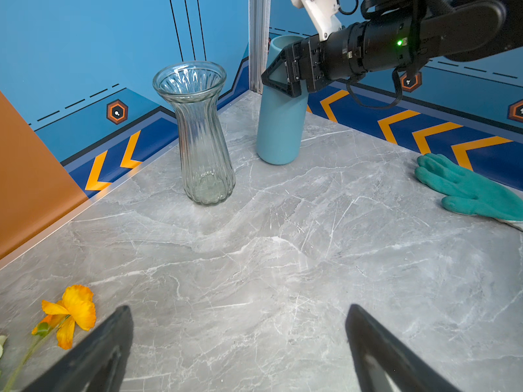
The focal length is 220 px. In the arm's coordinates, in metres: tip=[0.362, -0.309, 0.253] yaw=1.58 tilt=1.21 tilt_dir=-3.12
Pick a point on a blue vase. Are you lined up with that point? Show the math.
Blue vase: at (279, 136)
Spot straight below the gripper: (244, 376)
Gap right in the image ~ 0.080 m
Gap up in the image ~ 0.346 m
Image right, in the arm's axes = (cos(yaw), sin(yaw)) = (cos(1.58), sin(1.58)) = (-0.009, 1.000)
Image up, in the arm's axes = (-sin(yaw), cos(yaw)) = (-1.000, -0.009)
Move = gap right * image right + gap up * image up = 0.080 * (-0.009, 1.000) + 0.346 * (-1.000, -0.009) = (-0.347, 0.077) m
Goal = tip + move = (0.362, -0.309) + (-0.347, 0.077) = (0.015, -0.232) m
Length of the move = sqrt((-0.347)**2 + 0.077**2) = 0.355 m
Lined up (within 0.02 m)? 0.355 >= 0.02, so no
